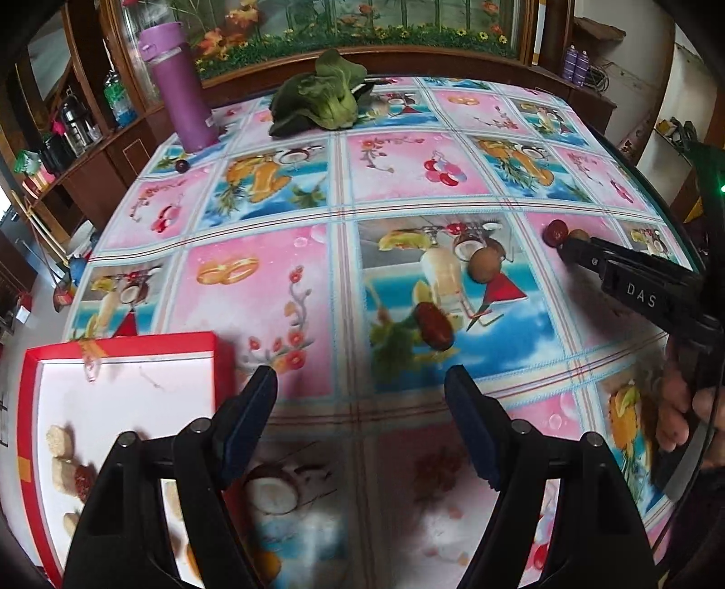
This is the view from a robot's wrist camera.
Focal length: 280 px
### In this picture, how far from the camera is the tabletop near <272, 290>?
Maybe 17.9 centimeters.

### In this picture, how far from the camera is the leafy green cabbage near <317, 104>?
Maybe 25.8 centimeters.

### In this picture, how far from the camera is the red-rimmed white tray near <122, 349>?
Maybe 13.4 centimeters.

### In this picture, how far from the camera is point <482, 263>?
Maybe 16.0 centimeters.

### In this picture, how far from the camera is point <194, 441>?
Maybe 6.2 centimeters.

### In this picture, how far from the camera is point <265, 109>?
Maybe 35.9 centimeters.

